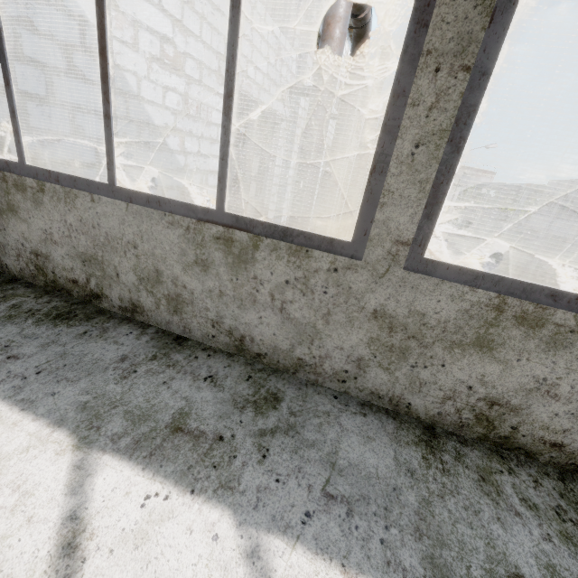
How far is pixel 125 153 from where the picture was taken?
11.4ft

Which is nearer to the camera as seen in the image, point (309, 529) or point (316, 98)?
point (309, 529)

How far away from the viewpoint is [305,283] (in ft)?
5.04

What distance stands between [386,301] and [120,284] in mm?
1701

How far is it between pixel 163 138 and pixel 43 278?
2.67m

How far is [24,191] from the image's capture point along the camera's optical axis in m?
1.92

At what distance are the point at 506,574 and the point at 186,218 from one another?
2022mm

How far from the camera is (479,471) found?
1.36m

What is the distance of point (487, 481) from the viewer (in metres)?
1.32

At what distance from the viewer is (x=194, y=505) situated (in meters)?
1.03

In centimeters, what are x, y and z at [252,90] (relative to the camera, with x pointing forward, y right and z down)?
(582, -74, -399)

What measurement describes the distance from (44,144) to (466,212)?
199 ft

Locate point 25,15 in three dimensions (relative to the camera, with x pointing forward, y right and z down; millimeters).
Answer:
(2277, -2075, -2153)

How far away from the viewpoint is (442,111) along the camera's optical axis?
3.68ft

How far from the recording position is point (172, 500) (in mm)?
1035

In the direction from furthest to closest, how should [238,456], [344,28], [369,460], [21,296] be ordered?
[344,28], [21,296], [369,460], [238,456]

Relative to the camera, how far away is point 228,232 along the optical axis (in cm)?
157

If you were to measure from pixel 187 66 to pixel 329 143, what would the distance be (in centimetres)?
1094

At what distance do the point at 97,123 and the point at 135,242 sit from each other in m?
2.21

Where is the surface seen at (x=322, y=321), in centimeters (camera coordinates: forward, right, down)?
(158, 19, 18)

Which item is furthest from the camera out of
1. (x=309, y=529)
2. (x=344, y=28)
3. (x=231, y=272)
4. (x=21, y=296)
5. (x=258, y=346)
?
(x=344, y=28)

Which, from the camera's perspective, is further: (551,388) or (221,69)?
(221,69)

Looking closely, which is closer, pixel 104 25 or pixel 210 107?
pixel 104 25
